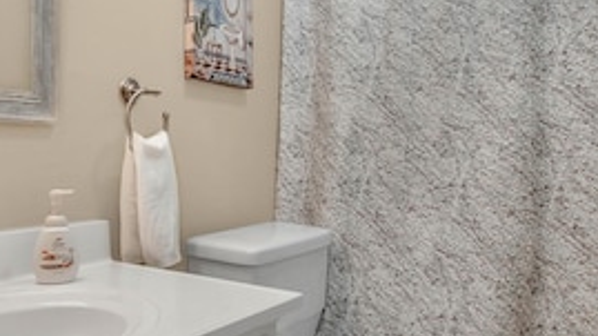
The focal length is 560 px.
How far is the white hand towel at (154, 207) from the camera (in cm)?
129.1
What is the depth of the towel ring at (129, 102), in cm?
136.3
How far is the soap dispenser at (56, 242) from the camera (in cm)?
106.5
